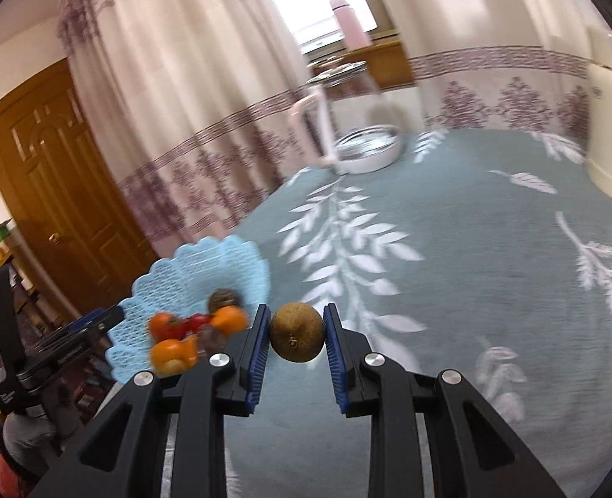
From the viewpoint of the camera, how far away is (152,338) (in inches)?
10.34

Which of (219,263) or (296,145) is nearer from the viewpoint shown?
(219,263)

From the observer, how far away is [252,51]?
1.703 feet

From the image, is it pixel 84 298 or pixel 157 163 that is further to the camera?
pixel 84 298

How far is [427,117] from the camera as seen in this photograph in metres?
0.458

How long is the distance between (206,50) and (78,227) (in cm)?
141.9

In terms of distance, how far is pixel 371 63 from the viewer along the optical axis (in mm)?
480

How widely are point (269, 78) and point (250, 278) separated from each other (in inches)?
22.03

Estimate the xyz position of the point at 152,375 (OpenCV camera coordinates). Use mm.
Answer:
(-46, 39, 60)

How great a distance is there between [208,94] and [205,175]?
1.275ft

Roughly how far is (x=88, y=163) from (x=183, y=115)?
100.9 centimetres

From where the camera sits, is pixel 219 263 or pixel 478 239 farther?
pixel 219 263

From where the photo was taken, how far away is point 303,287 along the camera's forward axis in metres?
0.277

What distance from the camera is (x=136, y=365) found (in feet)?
0.716

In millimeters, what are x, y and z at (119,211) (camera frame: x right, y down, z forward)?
(-1286, -259, 1407)

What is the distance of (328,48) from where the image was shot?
607 millimetres

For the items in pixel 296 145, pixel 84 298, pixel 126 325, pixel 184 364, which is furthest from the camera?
pixel 84 298

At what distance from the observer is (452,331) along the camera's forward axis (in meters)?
0.172

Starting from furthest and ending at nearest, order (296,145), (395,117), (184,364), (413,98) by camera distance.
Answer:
(296,145), (395,117), (413,98), (184,364)

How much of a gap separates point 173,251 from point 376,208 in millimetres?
1468

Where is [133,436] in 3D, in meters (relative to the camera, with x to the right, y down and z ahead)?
(-0.040, 0.045, 0.038)

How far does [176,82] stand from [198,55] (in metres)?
0.136

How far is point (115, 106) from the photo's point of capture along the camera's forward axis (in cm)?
97.3
